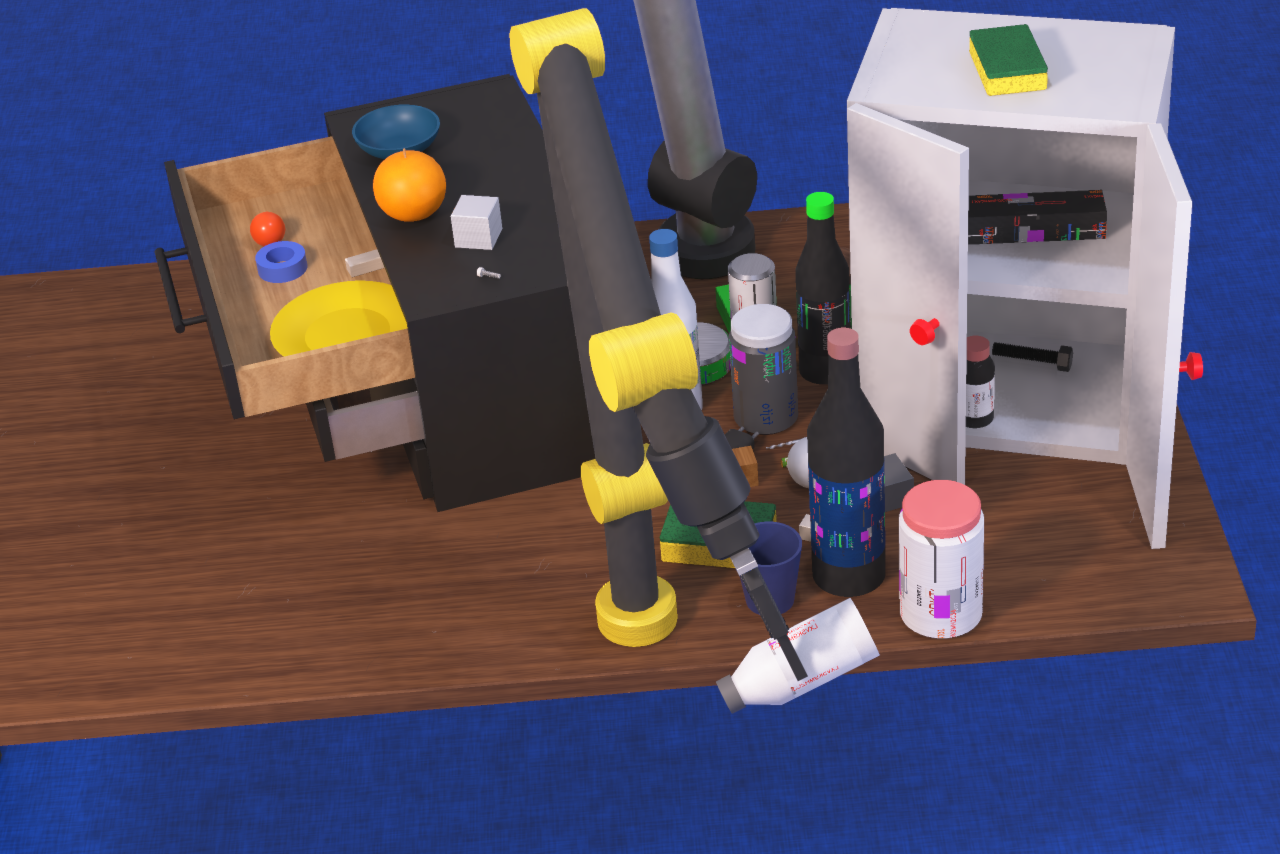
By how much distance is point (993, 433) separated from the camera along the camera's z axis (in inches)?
105.65

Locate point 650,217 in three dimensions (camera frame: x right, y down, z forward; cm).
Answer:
(2.0, -40.4, 473.1)

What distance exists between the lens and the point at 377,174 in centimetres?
263.9

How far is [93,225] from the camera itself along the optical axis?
485.3cm

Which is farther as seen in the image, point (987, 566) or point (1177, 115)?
point (1177, 115)

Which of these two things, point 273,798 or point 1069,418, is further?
point 273,798

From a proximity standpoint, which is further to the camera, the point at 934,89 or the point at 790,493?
the point at 790,493

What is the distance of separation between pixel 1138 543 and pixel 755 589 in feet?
2.426

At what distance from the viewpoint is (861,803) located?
3483 mm

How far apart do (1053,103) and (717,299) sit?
1.994ft

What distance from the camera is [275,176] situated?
287.1cm

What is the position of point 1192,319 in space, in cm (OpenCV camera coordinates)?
(97.7, -19.0, 434.3)

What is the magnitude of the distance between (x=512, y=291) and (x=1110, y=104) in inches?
24.99

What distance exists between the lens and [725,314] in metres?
2.894

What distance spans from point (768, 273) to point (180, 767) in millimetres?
1384

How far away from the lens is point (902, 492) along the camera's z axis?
2609mm

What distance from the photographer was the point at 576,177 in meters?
2.045
